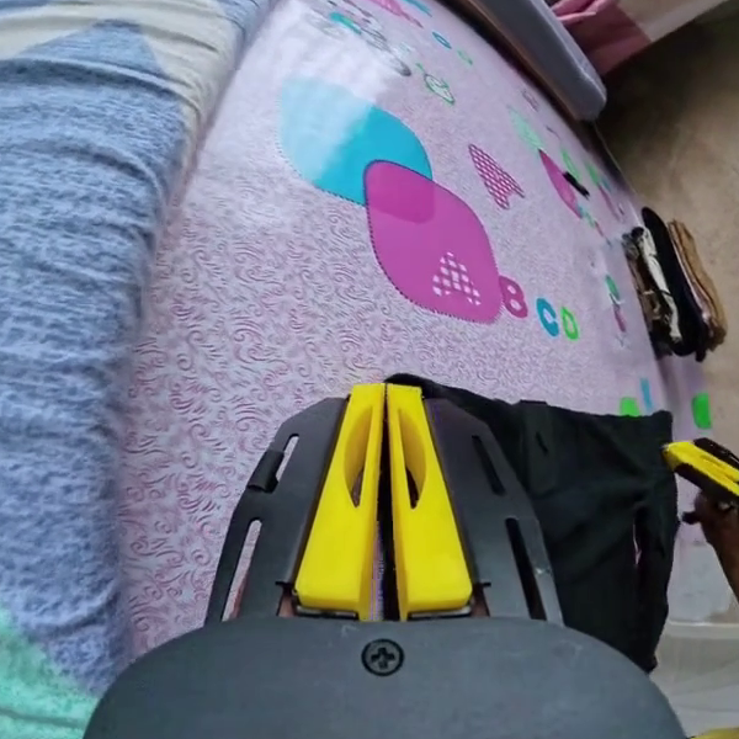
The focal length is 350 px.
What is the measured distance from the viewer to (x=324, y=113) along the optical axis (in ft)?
0.751

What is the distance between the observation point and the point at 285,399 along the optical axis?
6.45 inches

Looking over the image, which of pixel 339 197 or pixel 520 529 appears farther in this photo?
pixel 339 197

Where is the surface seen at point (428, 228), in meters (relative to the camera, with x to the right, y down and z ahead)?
(0.045, -0.113, 0.262)

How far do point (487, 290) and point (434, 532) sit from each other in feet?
0.847

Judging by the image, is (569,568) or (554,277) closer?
(569,568)

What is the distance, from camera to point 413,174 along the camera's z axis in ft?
0.890

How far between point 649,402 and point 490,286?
0.588m

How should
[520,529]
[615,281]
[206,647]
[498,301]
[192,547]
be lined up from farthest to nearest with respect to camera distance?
[615,281] → [498,301] → [192,547] → [520,529] → [206,647]

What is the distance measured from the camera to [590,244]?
555 millimetres

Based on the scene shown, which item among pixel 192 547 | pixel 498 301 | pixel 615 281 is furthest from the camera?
pixel 615 281

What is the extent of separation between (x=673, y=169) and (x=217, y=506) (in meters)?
1.666

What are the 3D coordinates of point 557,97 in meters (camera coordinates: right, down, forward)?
(0.601, -0.930, 0.845)

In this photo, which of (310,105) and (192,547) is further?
(310,105)

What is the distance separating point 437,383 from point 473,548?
0.163m

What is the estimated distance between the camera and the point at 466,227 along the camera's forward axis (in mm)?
296

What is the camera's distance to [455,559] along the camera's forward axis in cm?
6.4

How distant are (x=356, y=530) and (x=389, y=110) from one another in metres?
0.354

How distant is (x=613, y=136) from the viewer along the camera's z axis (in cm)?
108.6

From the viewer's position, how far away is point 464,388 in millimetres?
240

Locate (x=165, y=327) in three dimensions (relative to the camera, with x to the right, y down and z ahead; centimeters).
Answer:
(-9.0, -2.0, 13.9)

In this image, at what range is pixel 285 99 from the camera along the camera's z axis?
0.210 m

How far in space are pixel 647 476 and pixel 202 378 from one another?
58.4 centimetres
